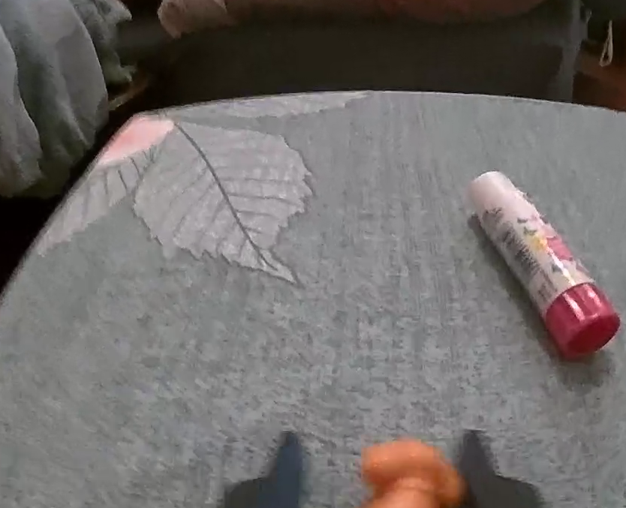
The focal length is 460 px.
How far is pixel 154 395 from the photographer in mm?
145

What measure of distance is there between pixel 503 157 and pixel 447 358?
14.1 cm

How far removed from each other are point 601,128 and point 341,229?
20.8 cm

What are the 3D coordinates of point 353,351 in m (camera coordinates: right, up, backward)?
(0.013, -0.032, -0.148)

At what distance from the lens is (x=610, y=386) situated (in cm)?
12.4

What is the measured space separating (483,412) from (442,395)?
14mm

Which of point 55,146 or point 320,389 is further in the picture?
point 55,146

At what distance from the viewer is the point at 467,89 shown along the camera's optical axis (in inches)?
19.10

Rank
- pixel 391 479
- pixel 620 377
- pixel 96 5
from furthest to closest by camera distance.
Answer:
pixel 96 5, pixel 620 377, pixel 391 479

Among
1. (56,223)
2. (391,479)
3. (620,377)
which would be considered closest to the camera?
(391,479)

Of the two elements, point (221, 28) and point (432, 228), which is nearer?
point (432, 228)

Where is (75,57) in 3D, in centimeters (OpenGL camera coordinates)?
(-30.4, 25.6, -48.9)

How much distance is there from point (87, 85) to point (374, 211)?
48.4 cm

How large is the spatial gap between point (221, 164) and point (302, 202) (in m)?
0.067

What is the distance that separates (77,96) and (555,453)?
23.29 inches

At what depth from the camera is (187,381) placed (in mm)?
147

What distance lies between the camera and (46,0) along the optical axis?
1.487 feet

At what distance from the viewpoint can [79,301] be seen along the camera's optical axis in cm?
18.5

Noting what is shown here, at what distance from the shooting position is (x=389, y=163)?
23.6cm

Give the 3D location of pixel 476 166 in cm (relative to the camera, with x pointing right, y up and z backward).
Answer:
(8.4, 4.8, -22.8)

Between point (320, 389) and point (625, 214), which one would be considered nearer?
point (320, 389)

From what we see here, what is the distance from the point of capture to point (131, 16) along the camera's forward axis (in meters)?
0.654

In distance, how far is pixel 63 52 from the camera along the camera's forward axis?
0.471 metres
